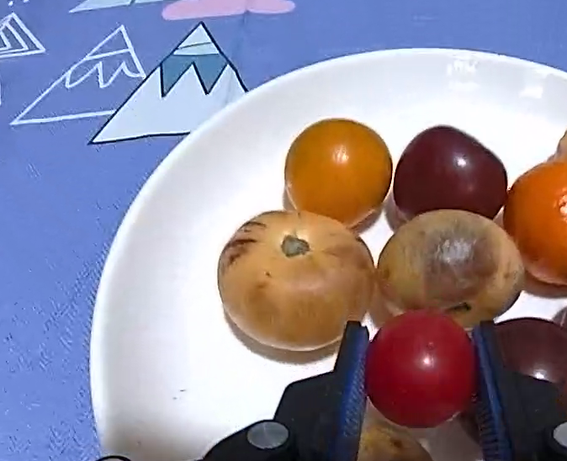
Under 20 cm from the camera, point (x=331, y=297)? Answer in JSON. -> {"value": true}
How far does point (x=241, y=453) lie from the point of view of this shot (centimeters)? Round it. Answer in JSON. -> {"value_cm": 8}
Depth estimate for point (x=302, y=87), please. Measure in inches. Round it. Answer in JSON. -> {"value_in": 8}
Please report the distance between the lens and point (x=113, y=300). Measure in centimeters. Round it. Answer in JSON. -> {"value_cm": 15}
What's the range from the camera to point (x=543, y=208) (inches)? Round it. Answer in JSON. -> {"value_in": 6}
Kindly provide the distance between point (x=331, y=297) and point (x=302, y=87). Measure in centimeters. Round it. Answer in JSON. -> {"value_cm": 10}
